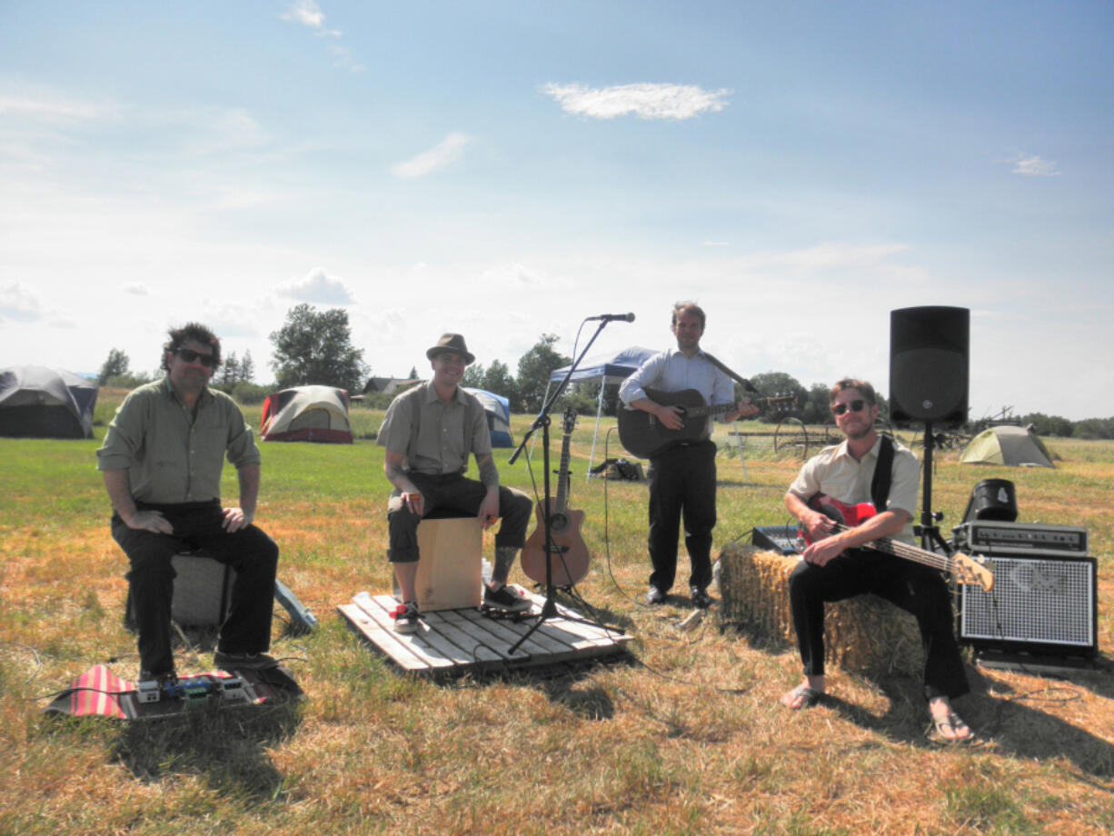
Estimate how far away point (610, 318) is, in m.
4.191
